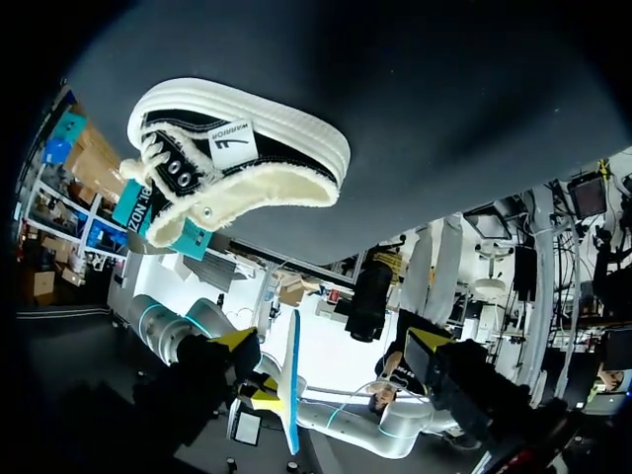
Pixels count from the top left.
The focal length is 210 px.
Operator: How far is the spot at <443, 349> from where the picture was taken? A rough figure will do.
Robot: The spot at <443, 349> has a depth from the camera of 3 inches.
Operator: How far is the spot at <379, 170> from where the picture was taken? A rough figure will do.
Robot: The spot at <379, 170> has a depth from the camera of 7 inches.
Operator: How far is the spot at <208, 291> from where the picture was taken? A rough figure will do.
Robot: The spot at <208, 291> has a depth from the camera of 116 inches.
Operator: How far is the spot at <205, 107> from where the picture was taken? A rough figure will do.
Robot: The spot at <205, 107> has a depth from the camera of 5 inches.
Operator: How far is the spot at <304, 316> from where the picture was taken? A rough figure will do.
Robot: The spot at <304, 316> has a depth from the camera of 129 inches.
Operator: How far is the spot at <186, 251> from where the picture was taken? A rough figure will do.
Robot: The spot at <186, 251> has a depth from the camera of 21 inches.
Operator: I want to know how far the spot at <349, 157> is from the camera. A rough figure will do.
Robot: The spot at <349, 157> is at a depth of 7 inches.
